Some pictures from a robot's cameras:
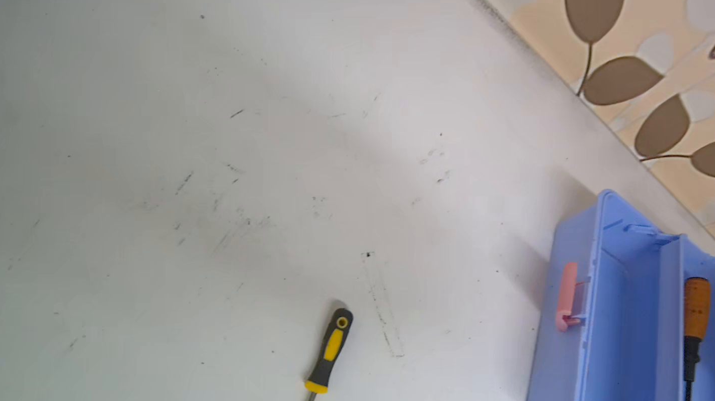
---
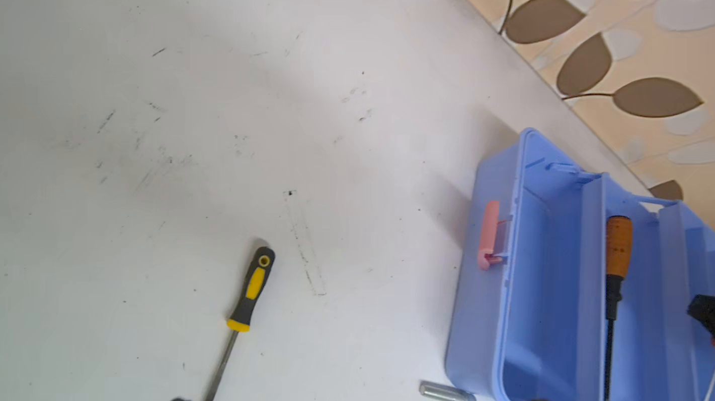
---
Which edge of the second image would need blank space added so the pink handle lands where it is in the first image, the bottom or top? top
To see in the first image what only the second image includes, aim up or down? down
